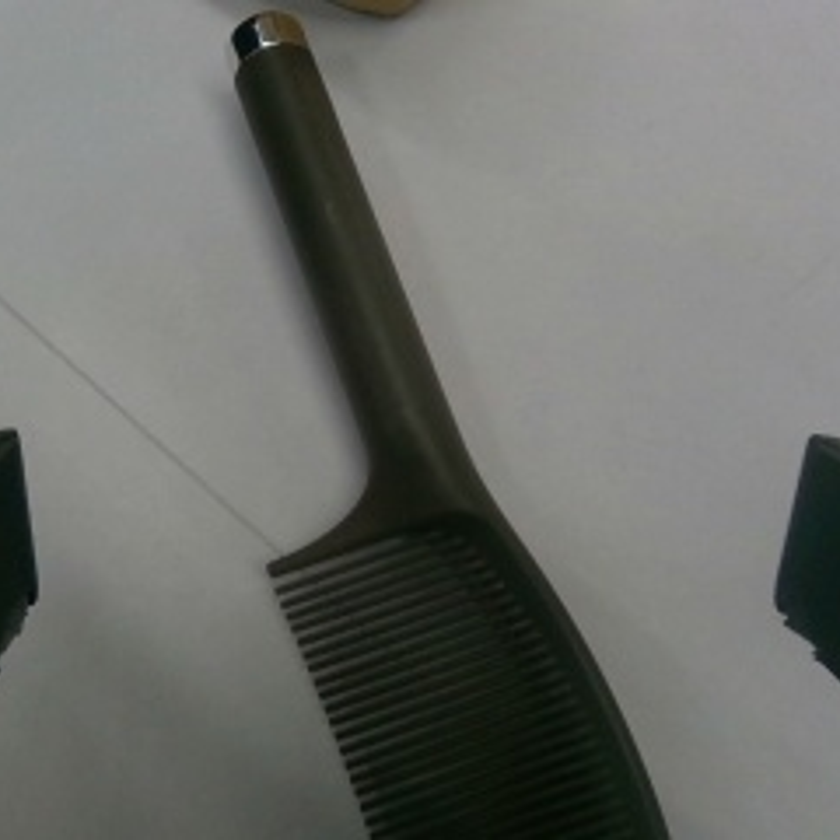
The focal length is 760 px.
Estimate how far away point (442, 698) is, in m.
0.145
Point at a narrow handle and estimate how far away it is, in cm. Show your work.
Position in the image: (411, 439)
Endpoints: (305, 269), (384, 239)
Size in pixels = √((384 − 305)² + (269 − 239)²) = 85 px
Physical size ≈ 1.8 cm
Depth = focal length × physical size / size in pixels = 760 × 1.8 / 85 = 16.1 cm
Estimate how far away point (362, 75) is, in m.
0.184
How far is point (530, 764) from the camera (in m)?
0.141
